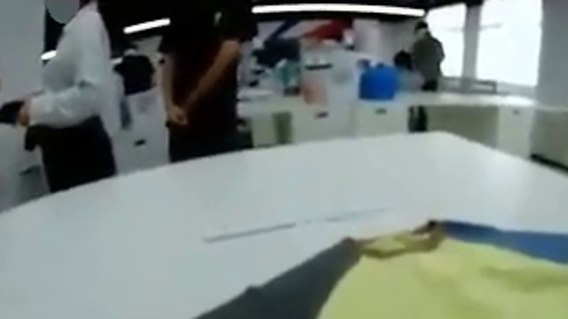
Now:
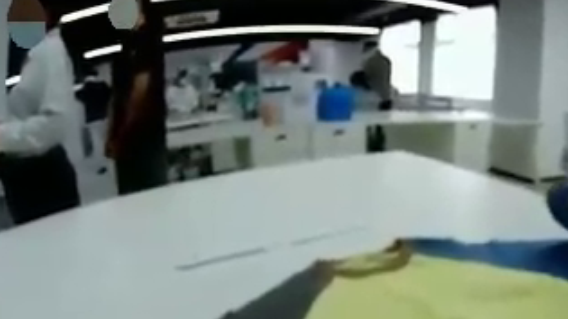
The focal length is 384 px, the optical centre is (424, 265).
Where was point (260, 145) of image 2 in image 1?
[300, 121]
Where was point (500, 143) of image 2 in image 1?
[543, 130]
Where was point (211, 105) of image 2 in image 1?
[253, 81]
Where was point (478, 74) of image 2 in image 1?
[524, 60]
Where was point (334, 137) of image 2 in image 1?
[376, 116]
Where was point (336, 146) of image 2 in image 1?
[377, 125]
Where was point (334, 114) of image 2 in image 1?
[376, 93]
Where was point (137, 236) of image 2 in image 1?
[168, 208]
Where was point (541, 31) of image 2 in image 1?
out of view
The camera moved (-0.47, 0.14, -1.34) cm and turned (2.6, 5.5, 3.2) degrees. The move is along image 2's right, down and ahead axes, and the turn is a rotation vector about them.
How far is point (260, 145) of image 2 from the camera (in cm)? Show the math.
In image 1: (300, 121)
Lens distortion: too large to triangulate
Depth ≈ 218.8 cm
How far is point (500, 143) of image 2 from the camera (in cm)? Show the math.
In image 1: (543, 130)
Lens distortion: too large to triangulate
Depth ≈ 430.9 cm
